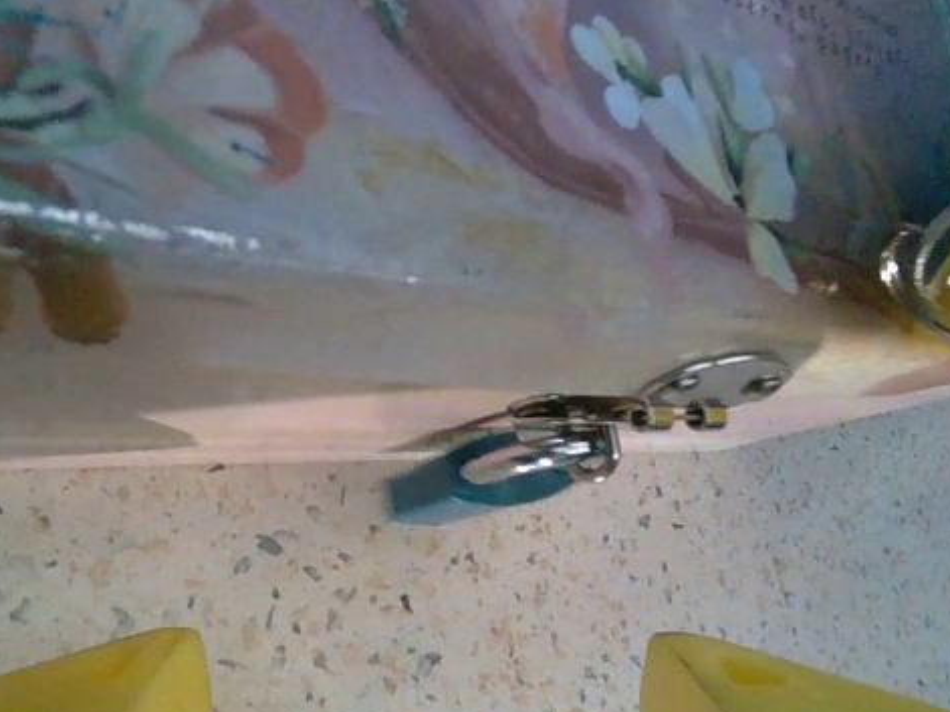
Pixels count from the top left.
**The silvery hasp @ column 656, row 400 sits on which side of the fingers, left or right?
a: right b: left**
a

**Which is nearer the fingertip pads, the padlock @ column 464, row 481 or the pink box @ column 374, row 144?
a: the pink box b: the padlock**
b

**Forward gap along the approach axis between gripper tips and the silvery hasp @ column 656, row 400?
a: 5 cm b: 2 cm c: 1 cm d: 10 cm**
b

